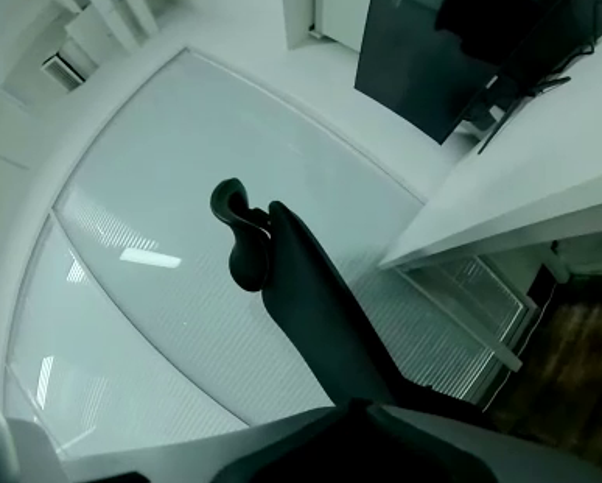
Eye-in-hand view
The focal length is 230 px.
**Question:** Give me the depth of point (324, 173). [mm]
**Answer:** Around 994 millimetres

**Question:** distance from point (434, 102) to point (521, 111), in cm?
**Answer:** Around 25.7 centimetres

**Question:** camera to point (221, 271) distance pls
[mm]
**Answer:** Around 950 millimetres

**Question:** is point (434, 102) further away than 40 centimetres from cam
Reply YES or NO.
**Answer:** YES

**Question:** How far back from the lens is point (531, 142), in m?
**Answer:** Around 0.245 metres

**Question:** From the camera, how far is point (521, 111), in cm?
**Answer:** Around 40.9 centimetres

